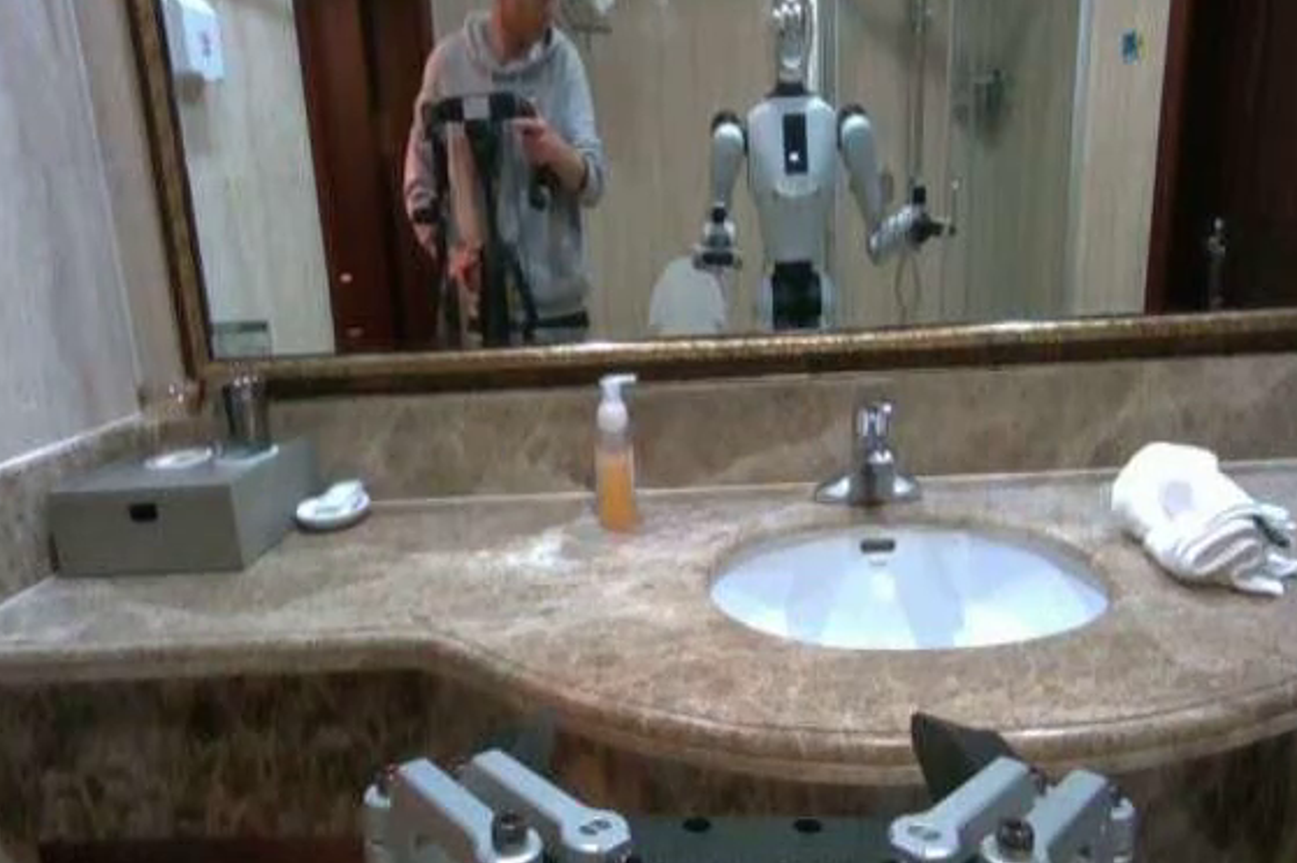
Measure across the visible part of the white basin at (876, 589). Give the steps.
Actual size ≈ 37.8 cm
Opposite edges: (713, 589), (1103, 589)
Apparent size = 1103 - 713 = 390 px
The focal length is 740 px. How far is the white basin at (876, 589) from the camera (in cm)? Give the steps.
Depth = focal length · actual size / apparent size = 740 · 37.8 / 390 = 71.7 cm
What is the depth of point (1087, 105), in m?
2.15
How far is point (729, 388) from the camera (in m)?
0.95
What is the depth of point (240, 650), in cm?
69.1
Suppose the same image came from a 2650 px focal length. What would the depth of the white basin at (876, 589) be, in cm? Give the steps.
Depth = focal length · actual size / apparent size = 2650 · 37.8 / 390 = 256.8 cm
